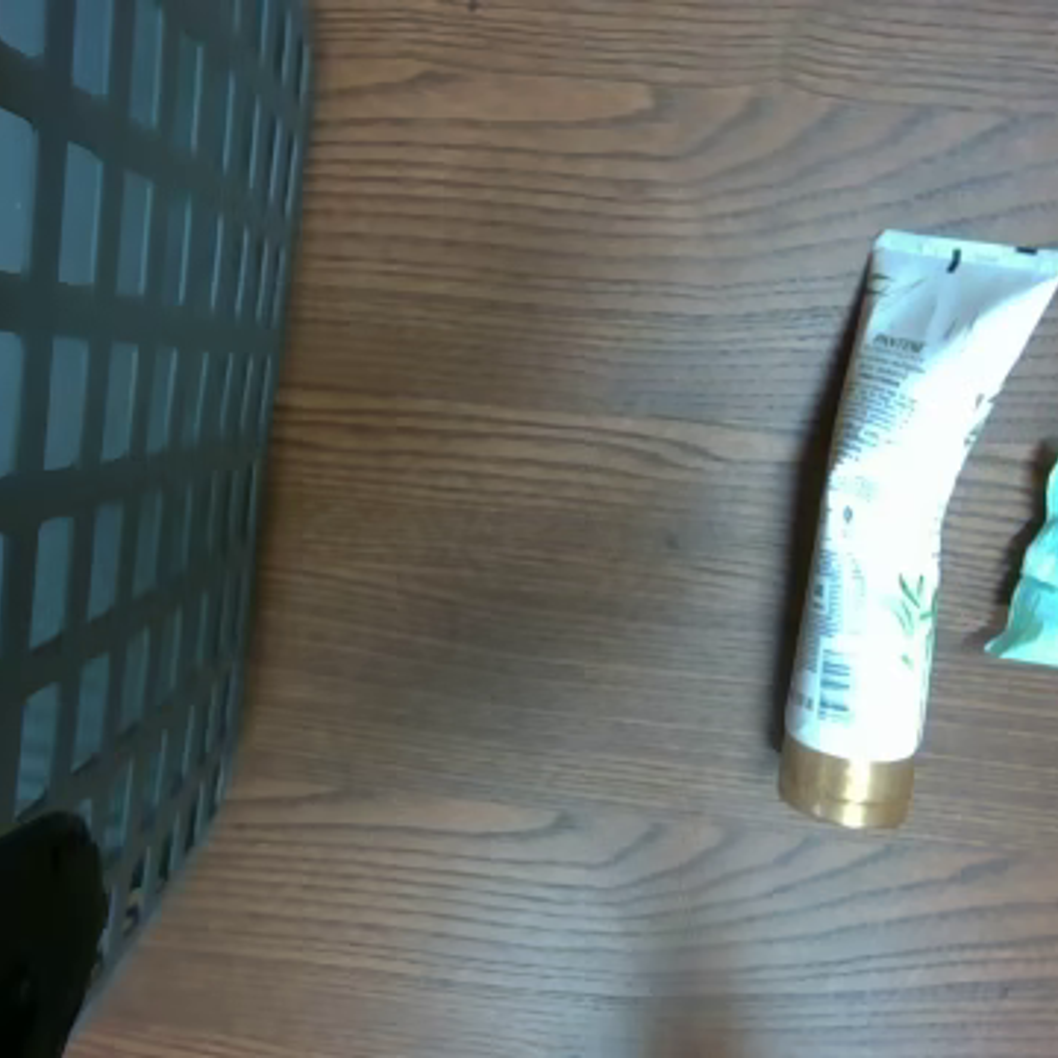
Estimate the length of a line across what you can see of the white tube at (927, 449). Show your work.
Actual size ≈ 17.9 cm
Edges: (860, 759), (973, 242)
Apparent size = sqrt((973 - 860)^2 + (759 - 242)^2) = 529 px
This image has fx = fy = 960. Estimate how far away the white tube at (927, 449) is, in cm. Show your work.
Depth = focal length * actual size / apparent size = 960 * 17.9 / 529 = 32.5 cm
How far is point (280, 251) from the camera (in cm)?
33.6
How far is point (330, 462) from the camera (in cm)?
37.7
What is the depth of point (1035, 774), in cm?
38.0
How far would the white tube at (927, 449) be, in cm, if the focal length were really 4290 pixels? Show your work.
Depth = focal length * actual size / apparent size = 4290 * 17.9 / 529 = 145.2 cm
